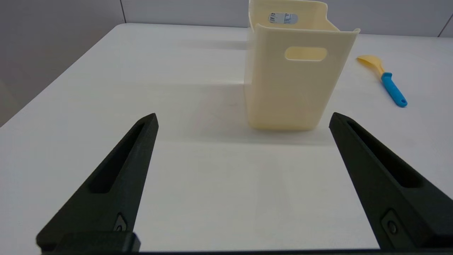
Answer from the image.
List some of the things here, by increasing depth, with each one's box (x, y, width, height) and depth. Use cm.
- cream plastic bin: [245, 0, 115, 130]; 22.8 cm
- yellow and blue spoon: [357, 55, 51, 52]; 44.3 cm

